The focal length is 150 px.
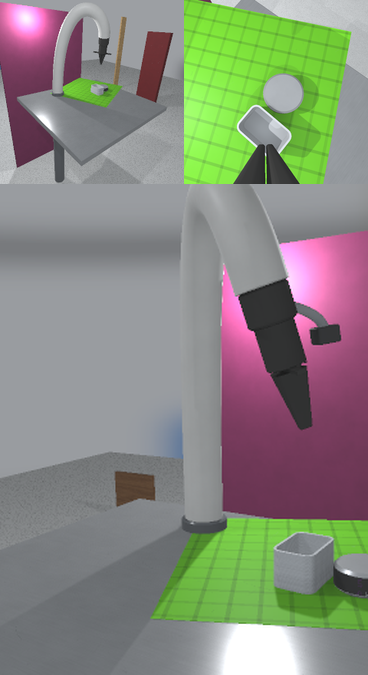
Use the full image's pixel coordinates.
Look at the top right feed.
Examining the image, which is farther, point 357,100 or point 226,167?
point 357,100

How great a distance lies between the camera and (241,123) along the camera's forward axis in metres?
0.294

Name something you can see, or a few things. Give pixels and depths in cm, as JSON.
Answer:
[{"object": "bin", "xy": [263, 129], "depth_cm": 33.0}, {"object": "can", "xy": [283, 93], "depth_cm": 31.1}]

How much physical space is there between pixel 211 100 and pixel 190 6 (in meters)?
0.255

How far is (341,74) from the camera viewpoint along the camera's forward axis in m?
0.356

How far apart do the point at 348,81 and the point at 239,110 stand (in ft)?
0.845

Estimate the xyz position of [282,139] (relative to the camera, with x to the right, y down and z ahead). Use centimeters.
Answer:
(1.3, 10.3, 32.7)

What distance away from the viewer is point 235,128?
33.2cm

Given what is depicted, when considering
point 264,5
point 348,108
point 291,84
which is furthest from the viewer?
point 264,5

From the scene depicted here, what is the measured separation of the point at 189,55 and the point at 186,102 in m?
0.116

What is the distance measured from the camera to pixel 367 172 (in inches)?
12.73

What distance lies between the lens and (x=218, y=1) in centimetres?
135.8

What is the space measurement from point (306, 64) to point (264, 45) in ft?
0.362

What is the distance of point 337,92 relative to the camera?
13.74 inches

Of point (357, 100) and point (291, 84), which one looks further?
point (357, 100)

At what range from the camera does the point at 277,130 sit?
0.330 m

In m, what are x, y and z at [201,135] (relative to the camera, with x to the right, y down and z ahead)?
(-0.167, 0.097, 0.328)

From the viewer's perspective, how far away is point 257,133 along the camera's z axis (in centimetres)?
32.8
